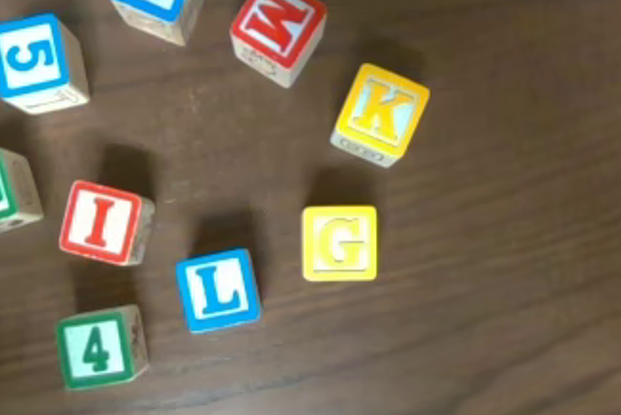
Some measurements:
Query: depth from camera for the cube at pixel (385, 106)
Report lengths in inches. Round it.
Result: About 10in.
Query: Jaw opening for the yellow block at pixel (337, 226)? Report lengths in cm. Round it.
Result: About 3cm.
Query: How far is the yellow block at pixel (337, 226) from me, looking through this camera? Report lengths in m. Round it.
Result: About 0.26m.
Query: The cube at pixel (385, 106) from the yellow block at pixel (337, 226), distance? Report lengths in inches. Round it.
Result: About 2in.
